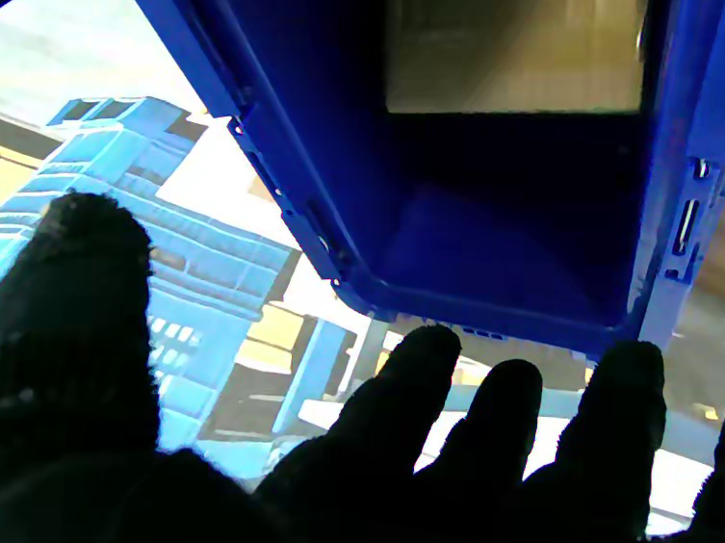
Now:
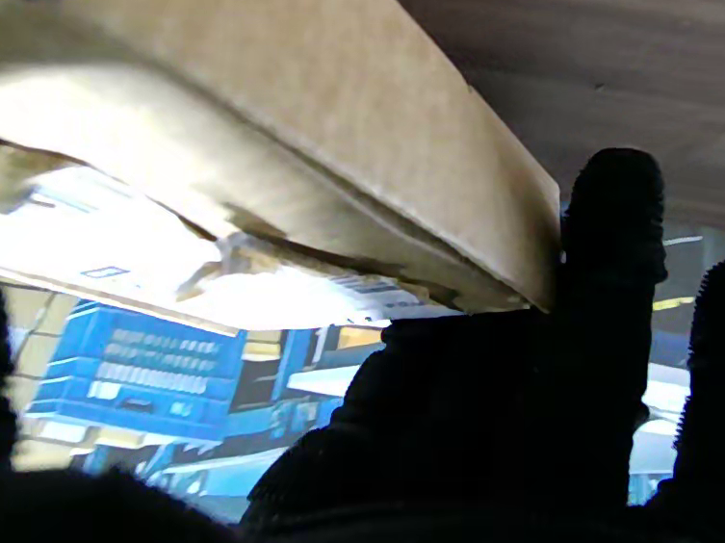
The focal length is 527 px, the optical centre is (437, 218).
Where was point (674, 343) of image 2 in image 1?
out of view
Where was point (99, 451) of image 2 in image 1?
out of view
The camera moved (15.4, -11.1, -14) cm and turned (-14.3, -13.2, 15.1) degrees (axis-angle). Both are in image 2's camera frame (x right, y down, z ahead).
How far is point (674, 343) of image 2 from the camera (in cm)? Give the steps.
In image 1: out of view, so can't triangulate
Depth by eye ≈ 50.7 cm
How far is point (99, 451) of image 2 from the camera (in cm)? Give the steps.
In image 1: out of view, so can't triangulate
Depth by eye ≈ 46.8 cm
